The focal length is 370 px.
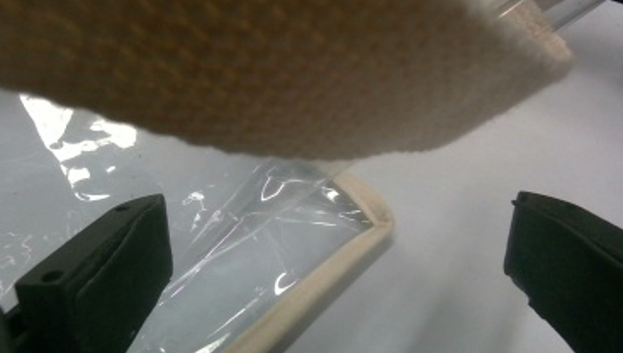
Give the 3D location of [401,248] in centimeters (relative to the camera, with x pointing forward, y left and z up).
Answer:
(17.0, -4.1, -3.3)

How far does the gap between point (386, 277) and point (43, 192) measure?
158 millimetres

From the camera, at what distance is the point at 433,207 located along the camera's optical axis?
0.19m

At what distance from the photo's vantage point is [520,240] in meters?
0.09

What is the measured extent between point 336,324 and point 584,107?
0.27 metres

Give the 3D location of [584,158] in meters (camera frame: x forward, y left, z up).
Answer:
(0.240, -0.175, 0.011)

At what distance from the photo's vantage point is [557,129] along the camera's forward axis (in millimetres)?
259

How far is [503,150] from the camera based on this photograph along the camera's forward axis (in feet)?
0.77

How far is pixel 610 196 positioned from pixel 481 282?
0.388 feet

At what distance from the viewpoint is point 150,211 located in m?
0.08

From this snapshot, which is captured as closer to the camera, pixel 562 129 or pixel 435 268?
pixel 435 268

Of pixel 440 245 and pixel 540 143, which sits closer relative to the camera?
pixel 440 245

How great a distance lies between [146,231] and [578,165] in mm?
256

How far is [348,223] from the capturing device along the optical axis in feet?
0.56

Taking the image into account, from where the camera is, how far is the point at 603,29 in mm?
401

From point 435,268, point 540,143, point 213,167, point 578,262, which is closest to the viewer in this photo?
point 578,262

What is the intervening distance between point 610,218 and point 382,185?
129 millimetres

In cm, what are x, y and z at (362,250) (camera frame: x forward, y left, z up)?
(15.5, -2.1, -3.1)

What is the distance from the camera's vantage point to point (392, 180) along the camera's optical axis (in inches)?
7.89

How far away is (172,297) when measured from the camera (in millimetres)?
138

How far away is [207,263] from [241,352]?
42 millimetres

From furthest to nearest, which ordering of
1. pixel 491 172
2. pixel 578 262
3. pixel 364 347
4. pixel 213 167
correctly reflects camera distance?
pixel 491 172 → pixel 213 167 → pixel 364 347 → pixel 578 262
